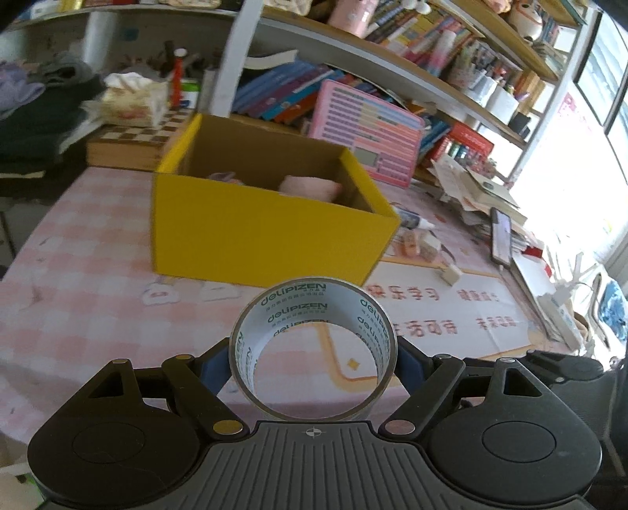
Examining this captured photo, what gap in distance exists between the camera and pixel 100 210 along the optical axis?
0.313 m

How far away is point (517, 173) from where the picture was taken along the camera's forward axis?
0.819m

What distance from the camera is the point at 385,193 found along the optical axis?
27.09 inches

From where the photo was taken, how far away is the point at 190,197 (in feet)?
0.753

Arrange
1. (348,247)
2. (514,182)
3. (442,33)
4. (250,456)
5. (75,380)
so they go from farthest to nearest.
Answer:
(514,182) > (442,33) > (348,247) > (75,380) > (250,456)

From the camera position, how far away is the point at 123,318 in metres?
0.229

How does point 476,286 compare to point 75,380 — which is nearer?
point 75,380

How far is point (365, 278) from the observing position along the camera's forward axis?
1.132 ft

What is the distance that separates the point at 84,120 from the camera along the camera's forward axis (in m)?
0.369

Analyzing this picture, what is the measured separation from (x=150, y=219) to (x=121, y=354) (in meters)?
0.198

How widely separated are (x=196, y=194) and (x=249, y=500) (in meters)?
0.236

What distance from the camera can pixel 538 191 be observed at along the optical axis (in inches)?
50.57

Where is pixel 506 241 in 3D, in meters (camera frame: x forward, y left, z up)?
(0.646, -0.496, 0.078)

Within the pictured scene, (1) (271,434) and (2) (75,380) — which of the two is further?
(2) (75,380)

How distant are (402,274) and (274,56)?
1.828 feet

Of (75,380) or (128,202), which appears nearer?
(75,380)

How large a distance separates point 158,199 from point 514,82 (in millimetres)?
1075

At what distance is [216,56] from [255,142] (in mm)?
539

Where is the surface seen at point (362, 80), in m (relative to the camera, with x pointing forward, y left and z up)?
(0.655, -0.124, 0.507)

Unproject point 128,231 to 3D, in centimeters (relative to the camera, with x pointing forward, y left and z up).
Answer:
(30.7, 22.9, 4.9)

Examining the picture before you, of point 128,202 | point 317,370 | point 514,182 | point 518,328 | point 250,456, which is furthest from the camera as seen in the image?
point 514,182

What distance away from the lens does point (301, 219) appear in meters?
0.267

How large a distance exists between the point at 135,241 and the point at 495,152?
44.76 inches
